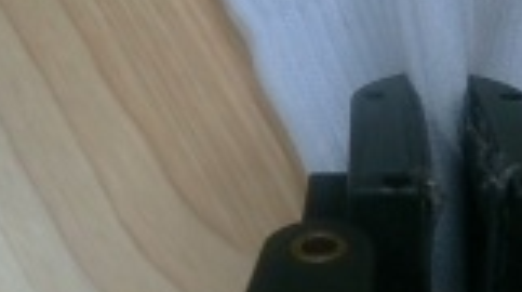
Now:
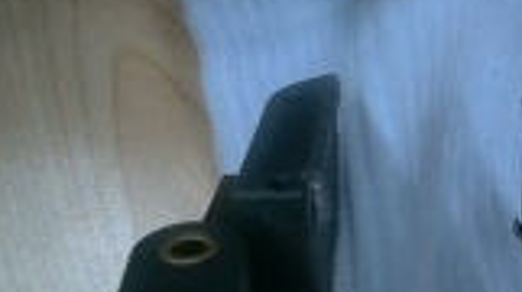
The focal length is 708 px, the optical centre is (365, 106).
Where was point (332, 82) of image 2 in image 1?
on the gripper
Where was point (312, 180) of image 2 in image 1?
on the gripper
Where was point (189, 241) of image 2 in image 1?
on the gripper
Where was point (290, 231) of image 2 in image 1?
on the gripper
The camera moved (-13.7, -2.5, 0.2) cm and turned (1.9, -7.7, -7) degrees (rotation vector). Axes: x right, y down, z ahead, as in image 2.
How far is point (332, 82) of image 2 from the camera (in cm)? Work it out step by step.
Match in image 1: it moves with the camera, so can't triangulate
Depth ≈ 9.9 cm
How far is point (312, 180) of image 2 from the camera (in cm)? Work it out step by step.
Match in image 1: it moves with the camera, so can't triangulate
Depth ≈ 7.3 cm
